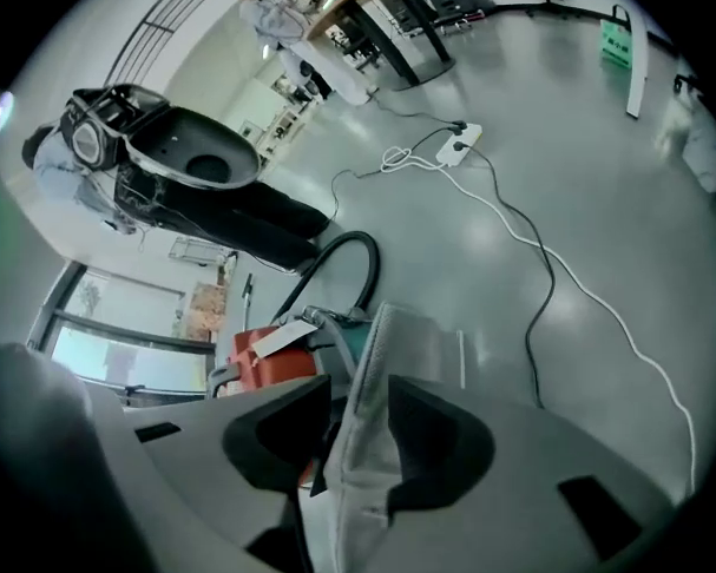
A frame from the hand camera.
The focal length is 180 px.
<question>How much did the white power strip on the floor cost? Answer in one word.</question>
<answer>Unknown</answer>
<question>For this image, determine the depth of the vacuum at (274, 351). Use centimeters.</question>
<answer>About 20.4 centimetres.</answer>
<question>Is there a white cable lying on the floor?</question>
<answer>Yes, a white cable runs across the floor.</answer>
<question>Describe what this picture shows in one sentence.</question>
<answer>A fisheye view past a gripper's jaws shows a grey floor with a power strip and cables, a red machine with a black hose, and people standing in a bright room.</answer>
